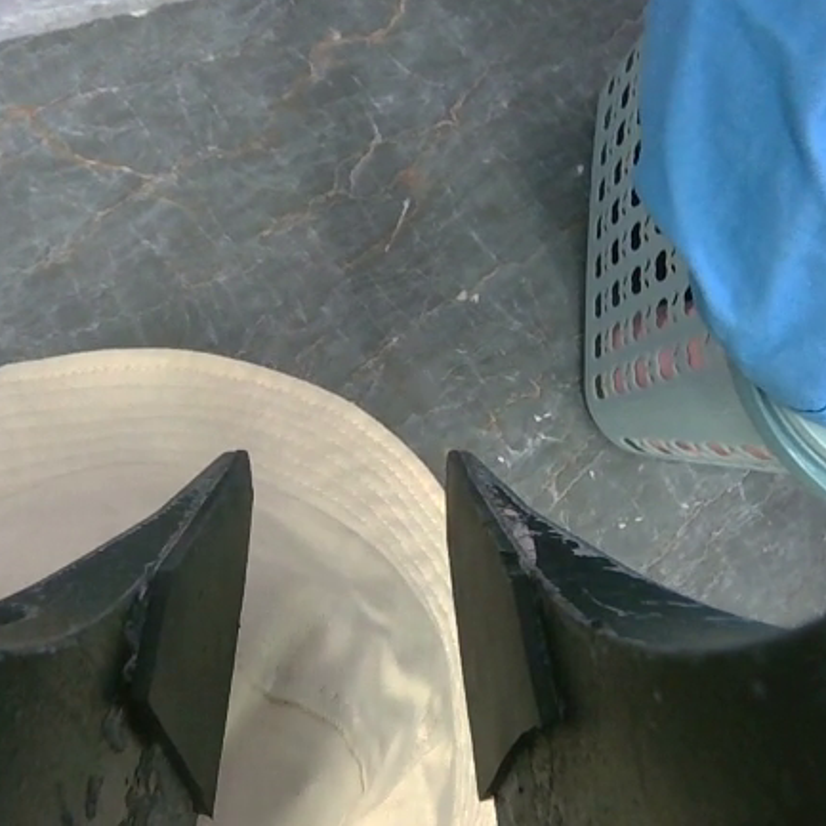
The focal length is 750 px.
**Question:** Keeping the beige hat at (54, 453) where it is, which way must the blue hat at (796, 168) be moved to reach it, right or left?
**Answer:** left

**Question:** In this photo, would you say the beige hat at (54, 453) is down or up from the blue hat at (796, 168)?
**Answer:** down

